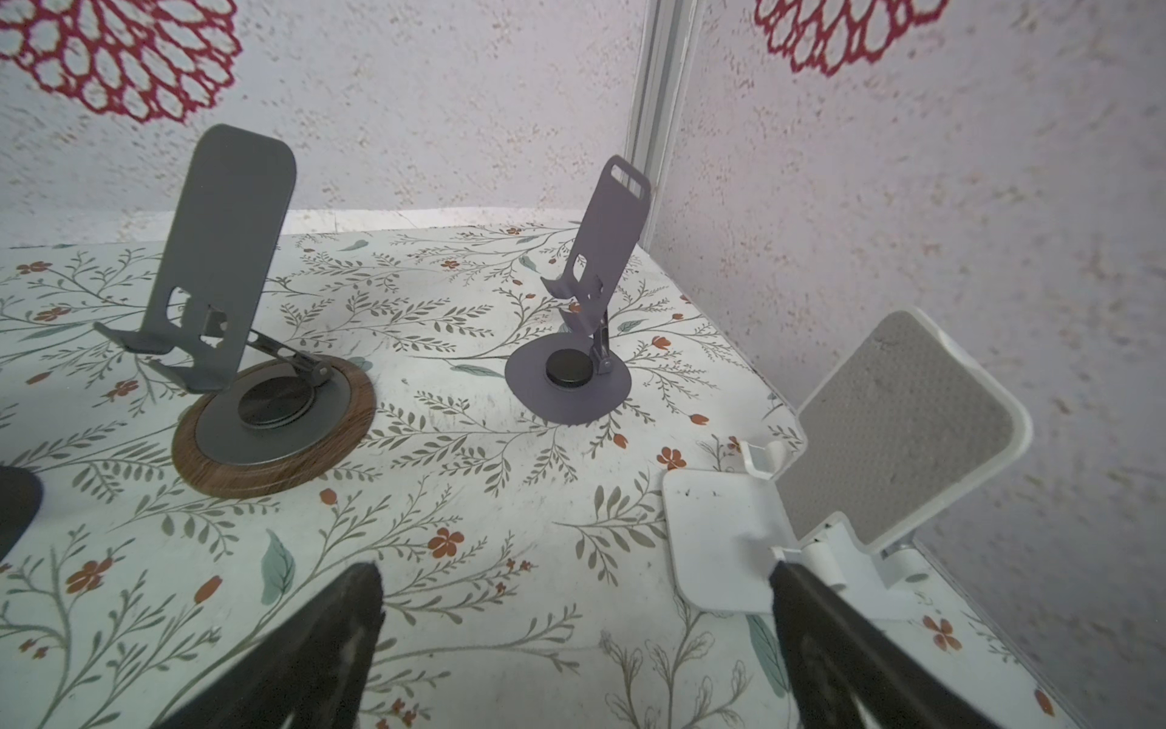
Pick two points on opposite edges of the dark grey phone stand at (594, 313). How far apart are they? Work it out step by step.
Physical size ≈ 13.9 cm
Opposite edges: (549, 420), (649, 184)
Size in pixels = √((649 − 549)² + (420 − 184)²) = 256 px
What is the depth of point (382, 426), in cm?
23.3
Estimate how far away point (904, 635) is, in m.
0.179
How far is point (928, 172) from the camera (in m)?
0.242
